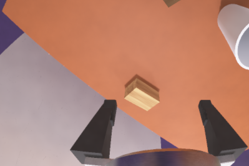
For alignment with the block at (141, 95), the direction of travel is left.
